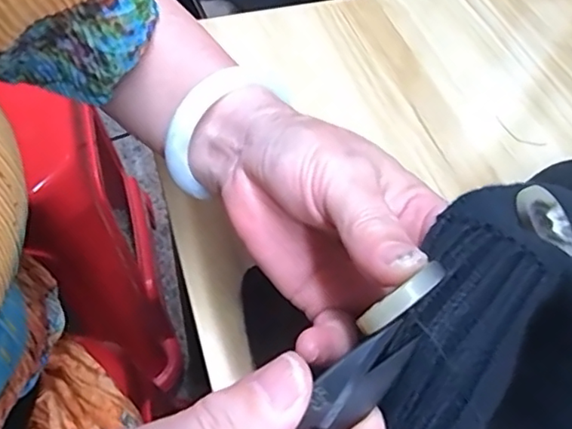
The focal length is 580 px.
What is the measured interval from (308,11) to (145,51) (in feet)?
0.82

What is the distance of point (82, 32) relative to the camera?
254 mm

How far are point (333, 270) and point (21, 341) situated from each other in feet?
0.67

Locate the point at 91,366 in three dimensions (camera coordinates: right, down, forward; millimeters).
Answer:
(-144, 110, 437)

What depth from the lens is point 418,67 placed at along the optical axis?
46.9 cm

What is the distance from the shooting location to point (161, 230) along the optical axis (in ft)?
3.90

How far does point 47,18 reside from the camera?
0.805 ft

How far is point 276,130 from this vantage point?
0.22 m

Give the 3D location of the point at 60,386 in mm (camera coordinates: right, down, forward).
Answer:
(-152, 113, 399)

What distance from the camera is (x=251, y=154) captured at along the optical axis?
22.4cm

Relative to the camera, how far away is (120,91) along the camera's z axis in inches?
11.74

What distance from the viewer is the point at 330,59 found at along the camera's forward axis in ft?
1.54

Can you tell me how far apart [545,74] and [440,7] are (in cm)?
11.3

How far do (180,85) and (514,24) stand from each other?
0.36 m

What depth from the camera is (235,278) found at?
35.4 cm

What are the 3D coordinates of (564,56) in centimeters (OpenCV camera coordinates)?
(24.0, -13.8, 48.9)

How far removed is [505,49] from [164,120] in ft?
1.12
